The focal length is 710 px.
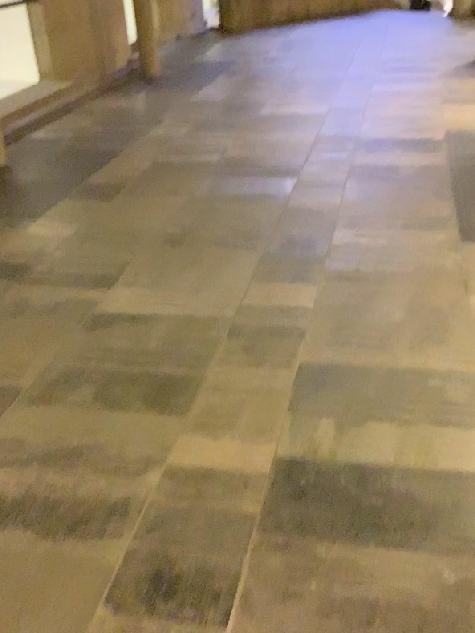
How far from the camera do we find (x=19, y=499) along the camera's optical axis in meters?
1.98

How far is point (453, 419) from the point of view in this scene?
2.17 m

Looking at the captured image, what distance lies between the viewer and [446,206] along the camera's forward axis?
3.80 m

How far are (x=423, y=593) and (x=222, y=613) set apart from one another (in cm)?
45

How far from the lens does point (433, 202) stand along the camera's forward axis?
12.6ft

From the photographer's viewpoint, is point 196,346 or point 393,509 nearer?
point 393,509

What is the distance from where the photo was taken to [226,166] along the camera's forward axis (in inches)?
184

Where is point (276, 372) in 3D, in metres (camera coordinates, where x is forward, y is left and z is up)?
(2.46, -0.13, -0.19)

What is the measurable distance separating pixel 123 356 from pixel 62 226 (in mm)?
1486

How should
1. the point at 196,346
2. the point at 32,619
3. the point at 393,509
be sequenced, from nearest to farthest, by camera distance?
the point at 32,619 → the point at 393,509 → the point at 196,346

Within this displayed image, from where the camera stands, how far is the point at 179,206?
403cm

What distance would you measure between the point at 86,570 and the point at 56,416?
2.23 feet

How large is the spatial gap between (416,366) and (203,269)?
1.18m

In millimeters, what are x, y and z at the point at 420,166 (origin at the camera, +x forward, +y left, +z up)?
(4430, -1150, 949)

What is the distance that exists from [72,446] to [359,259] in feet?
5.35

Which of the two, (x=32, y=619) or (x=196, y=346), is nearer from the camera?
(x=32, y=619)

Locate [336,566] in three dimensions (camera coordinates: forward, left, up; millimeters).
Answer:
(1699, -234, -590)

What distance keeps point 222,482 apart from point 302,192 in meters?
2.46

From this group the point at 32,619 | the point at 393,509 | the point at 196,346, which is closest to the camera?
the point at 32,619

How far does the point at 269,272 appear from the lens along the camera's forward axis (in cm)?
316

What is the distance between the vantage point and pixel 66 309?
2.97m

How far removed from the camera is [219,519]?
1.86m
